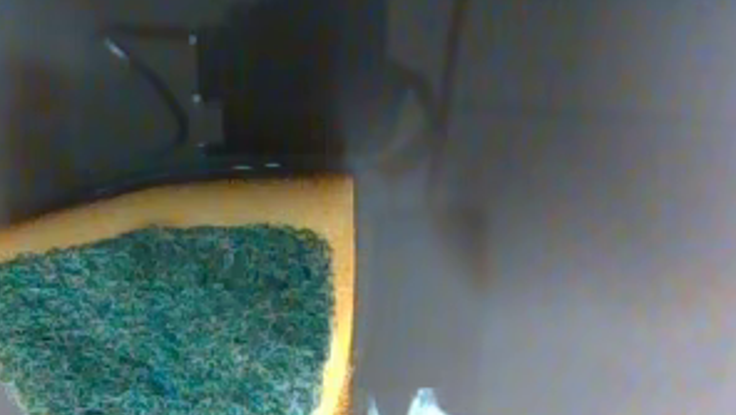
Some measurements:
1. Could you estimate how far the point at 396,43 is from the camera in mm? No need to be exact. Just the number.
128
2. Could you estimate how far the point at 371,80 is from the camera in mm? No need to be exact. Just the number.
129
3. Could you estimate how far the point at 588,147 is from the camera in mm? No need to be exact. Just the number.
134
4. Could you estimate how far the point at 349,137 is from the camera in mm? No need to be exact. Just the number.
130
5. Could you estimate how far the point at 702,279 is from the camera in mm? No need to be exact. Just the number.
139
6. Could you estimate how far the point at 593,224 is from the camera in mm? No need to be exact. Just the number.
136
7. Estimate how far the point at 371,80 lies from the point at 588,147 in the physical scene. Use mm. No need to be exact. Just the number.
35
8. What's the 3D distance the point at 702,279 to the point at 573,185 in mm? No need to be exact. Just the number.
26
